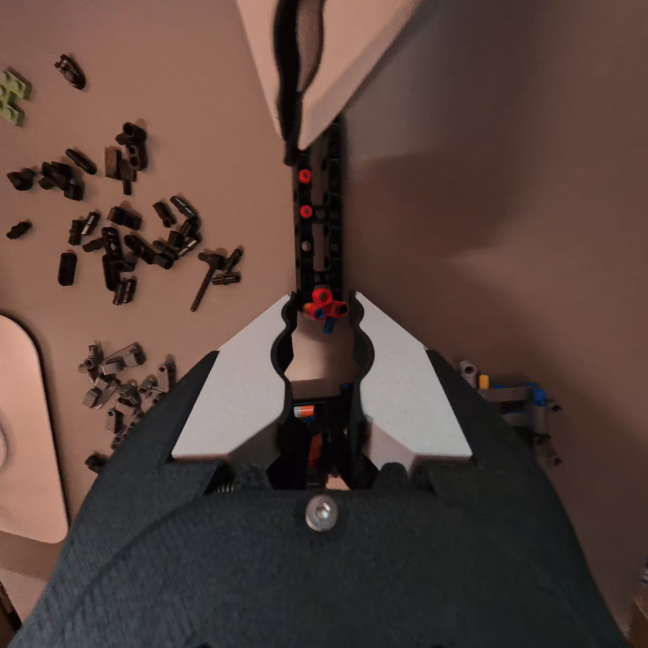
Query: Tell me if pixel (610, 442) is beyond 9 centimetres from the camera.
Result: yes
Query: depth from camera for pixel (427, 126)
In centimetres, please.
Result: Around 13.4 centimetres.
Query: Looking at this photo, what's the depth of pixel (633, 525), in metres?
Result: Its depth is about 0.171 metres.
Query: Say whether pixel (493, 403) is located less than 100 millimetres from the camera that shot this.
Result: no
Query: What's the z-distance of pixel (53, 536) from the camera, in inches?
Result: Close to 10.1 inches.
